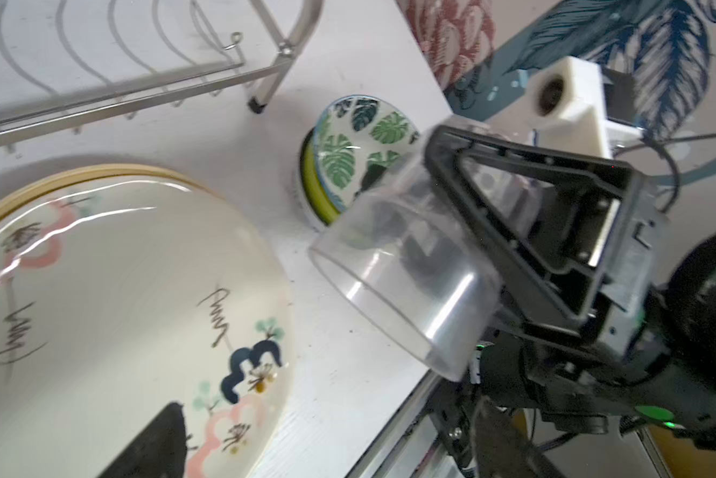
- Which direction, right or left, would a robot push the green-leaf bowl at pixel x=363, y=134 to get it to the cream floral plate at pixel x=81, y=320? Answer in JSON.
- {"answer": "left"}
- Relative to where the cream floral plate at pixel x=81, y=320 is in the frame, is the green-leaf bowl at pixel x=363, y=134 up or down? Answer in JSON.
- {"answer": "up"}
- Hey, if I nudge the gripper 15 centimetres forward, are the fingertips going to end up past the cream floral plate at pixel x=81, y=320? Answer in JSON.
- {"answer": true}
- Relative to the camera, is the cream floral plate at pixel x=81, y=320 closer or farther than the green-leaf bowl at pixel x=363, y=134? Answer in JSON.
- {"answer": "closer"}
